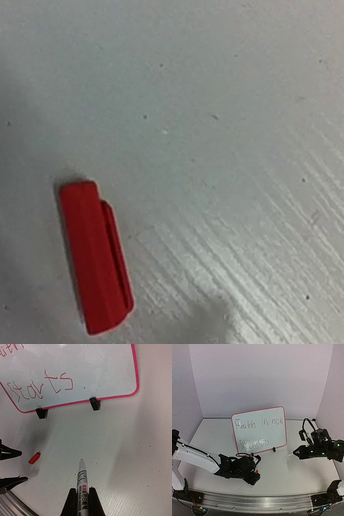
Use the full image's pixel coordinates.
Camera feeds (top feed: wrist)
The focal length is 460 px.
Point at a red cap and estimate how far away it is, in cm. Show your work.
Location: (94, 256)
Endpoints: (78, 180), (111, 328)
Size in pixels = √((111 - 78)² + (328 - 180)²) = 152 px
True size ≈ 4.3 cm
Distance = focal length × true size / size in pixels = 460 × 4.3 / 152 = 13.0 cm
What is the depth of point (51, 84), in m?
0.137
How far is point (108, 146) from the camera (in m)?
0.136
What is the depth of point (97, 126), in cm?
13.6
